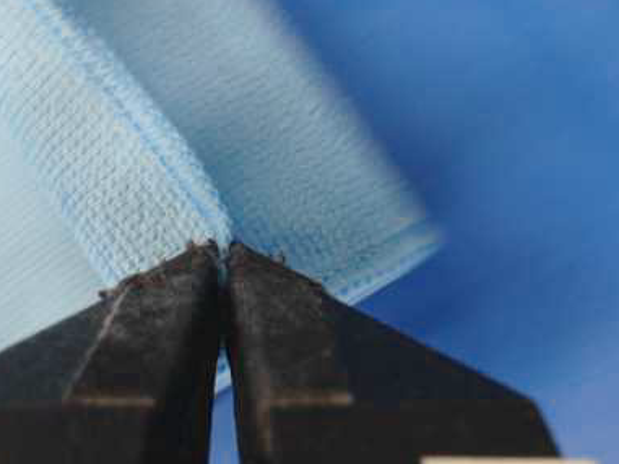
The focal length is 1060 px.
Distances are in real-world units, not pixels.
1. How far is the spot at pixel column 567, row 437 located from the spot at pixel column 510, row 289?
approx. 3.0 centimetres
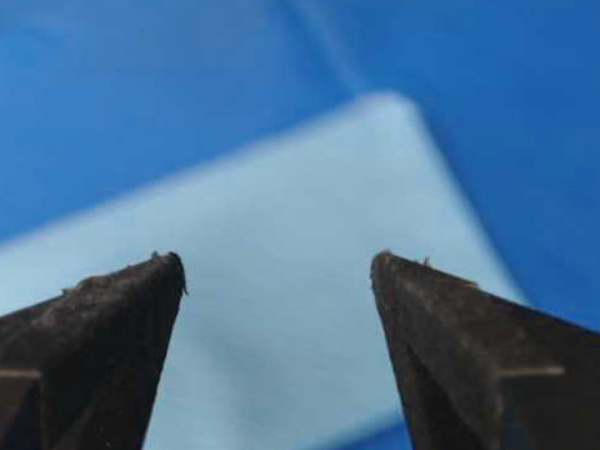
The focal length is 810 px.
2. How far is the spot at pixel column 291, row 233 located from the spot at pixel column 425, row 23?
approx. 14.9 centimetres
